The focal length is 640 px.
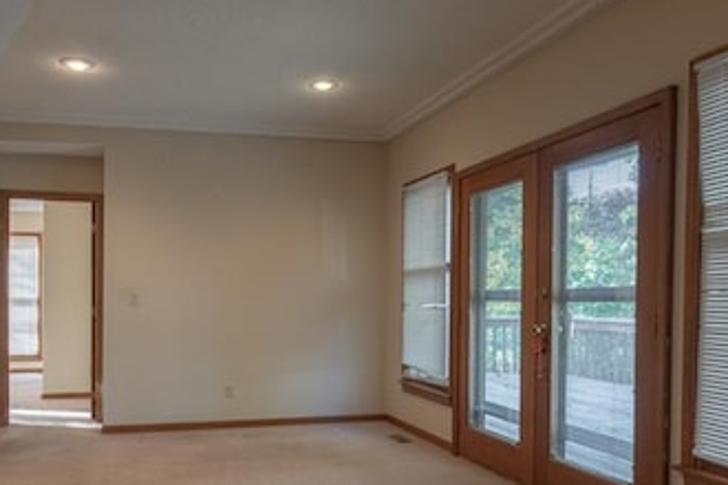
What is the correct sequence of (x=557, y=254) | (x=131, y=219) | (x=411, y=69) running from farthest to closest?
(x=131, y=219) → (x=411, y=69) → (x=557, y=254)

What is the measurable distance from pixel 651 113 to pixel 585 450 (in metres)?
1.72

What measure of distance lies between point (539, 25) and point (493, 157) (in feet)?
2.88

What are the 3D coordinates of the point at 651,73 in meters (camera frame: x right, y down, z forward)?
(1.28, -0.74, 3.20)

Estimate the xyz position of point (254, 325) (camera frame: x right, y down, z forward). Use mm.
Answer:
(-985, 743, 5588)

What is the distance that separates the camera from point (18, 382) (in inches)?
311

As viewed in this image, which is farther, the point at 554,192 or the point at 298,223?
the point at 298,223

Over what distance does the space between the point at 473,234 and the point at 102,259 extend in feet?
9.88

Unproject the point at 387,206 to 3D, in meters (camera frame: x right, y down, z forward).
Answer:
(0.18, -0.31, 6.09)

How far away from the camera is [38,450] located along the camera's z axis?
14.5ft

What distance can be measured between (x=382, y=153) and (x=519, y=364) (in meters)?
2.76

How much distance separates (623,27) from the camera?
339 cm

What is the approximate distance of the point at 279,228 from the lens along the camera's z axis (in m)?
5.74

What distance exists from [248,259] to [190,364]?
105cm

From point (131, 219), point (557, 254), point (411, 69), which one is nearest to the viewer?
point (557, 254)

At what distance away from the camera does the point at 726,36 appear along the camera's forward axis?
9.29ft

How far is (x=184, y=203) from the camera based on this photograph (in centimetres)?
546

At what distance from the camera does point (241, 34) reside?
12.3 feet

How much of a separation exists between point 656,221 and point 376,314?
3.26m

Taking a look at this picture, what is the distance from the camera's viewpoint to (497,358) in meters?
4.36

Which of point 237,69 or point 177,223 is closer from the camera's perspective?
point 237,69

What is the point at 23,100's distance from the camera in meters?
4.78
